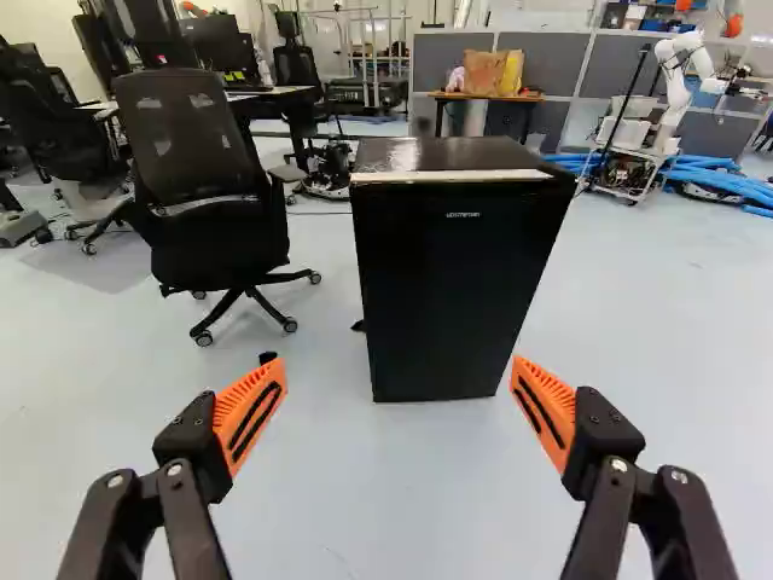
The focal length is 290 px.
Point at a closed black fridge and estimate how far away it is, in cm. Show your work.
Pixel: (459, 284)
Opposite edges: (359, 268), (544, 268)
Size in the image = 544 - 359 = 185 px
Actual size ≈ 44.4 cm
Distance from the camera = focal length · actual size / size in the image = 290 · 44.4 / 185 = 69.6 cm
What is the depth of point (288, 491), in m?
0.830
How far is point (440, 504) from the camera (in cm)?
80.6
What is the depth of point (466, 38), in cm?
259.5
